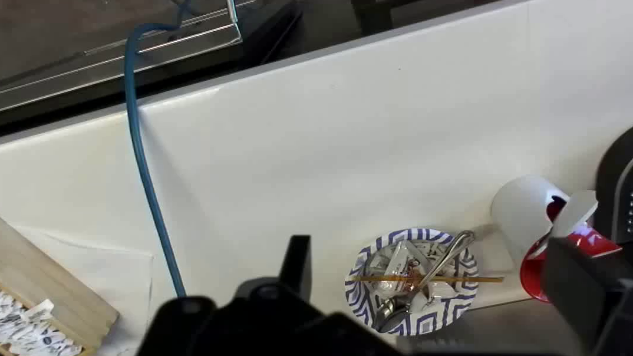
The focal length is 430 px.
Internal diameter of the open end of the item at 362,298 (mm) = 138 mm
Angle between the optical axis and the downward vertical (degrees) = 27 degrees
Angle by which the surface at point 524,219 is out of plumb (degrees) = 8 degrees
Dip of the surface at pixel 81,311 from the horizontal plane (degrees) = 89 degrees
